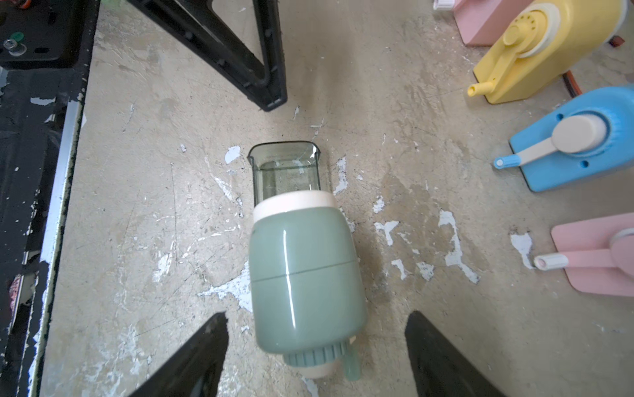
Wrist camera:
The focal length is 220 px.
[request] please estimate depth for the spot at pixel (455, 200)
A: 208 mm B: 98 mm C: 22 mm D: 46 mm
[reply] A
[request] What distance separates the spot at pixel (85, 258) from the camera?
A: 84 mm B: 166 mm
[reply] B
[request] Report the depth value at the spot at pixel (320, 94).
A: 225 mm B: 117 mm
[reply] A
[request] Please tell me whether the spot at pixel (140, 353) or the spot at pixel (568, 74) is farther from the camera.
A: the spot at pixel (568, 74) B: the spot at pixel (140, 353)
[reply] A
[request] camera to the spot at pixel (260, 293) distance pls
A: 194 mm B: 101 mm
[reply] B
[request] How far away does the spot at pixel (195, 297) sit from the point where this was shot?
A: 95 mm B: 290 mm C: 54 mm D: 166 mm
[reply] D
